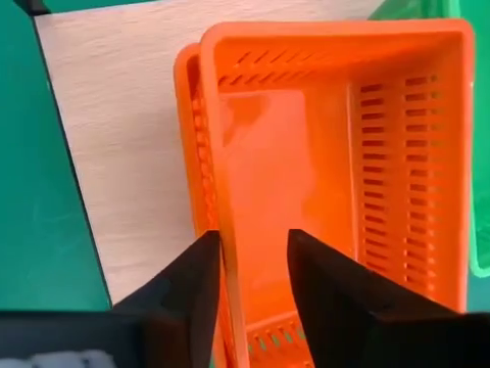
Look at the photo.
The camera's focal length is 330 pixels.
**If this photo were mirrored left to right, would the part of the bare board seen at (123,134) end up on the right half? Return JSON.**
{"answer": "yes"}

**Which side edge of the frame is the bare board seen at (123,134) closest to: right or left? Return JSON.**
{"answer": "left"}

